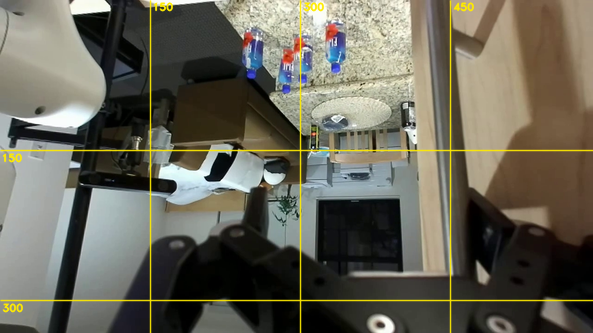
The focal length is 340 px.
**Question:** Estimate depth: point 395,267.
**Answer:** Along the camera's viewing axis, point 395,267 is 4.72 meters out.

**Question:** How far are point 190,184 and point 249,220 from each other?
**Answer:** The estimated distance from point 249,220 to point 190,184 is 4.65 meters.

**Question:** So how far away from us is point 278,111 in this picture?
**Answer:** Looking through the camera, point 278,111 is about 3.77 meters away.

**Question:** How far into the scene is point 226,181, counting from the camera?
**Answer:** Point 226,181 lies at roughly 3.98 meters from the camera.

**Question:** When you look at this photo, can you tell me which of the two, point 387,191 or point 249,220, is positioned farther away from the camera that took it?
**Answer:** Checking point 387,191 against point 249,220, the farther from the camera turns out to be point 387,191.

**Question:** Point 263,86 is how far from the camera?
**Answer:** From the lens, point 263,86 is about 3.33 meters away.

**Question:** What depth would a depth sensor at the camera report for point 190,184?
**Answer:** The distance between the camera and point 190,184 comes out to 4.54 meters.

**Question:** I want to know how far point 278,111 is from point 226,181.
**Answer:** In the real scene, point 278,111 and point 226,181 are separated by 1.02 meters, point to point.

